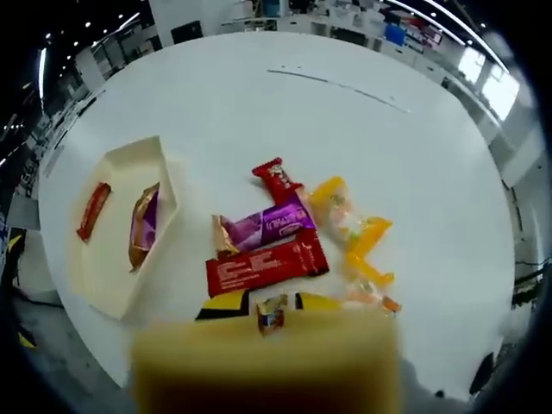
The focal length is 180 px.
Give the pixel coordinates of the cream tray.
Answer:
(166, 185)

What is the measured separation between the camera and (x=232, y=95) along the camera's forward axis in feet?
0.807

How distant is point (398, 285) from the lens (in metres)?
0.124

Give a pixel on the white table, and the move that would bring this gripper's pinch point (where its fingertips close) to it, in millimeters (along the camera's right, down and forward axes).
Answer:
[414,181], offset (163, -91, 41)

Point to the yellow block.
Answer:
[263, 362]

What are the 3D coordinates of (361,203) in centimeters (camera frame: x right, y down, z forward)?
(8.6, -0.7, 15.8)

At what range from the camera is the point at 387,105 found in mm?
237

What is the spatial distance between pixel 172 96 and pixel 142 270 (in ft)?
1.101

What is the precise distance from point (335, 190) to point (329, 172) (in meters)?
0.031

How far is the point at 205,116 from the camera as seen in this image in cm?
22.3

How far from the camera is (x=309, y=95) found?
239 mm

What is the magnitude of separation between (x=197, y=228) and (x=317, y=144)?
15.4 cm

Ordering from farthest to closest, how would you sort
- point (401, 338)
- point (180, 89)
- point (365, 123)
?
1. point (180, 89)
2. point (365, 123)
3. point (401, 338)

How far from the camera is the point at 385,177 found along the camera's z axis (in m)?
0.171

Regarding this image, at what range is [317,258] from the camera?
130mm

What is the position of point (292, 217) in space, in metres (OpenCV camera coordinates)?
(0.016, 0.005, 0.138)

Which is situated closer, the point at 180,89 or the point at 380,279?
the point at 380,279

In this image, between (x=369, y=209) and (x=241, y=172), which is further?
(x=241, y=172)

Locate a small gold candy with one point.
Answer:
(272, 312)

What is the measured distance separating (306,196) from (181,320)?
0.154 meters

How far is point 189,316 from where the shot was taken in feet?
0.399
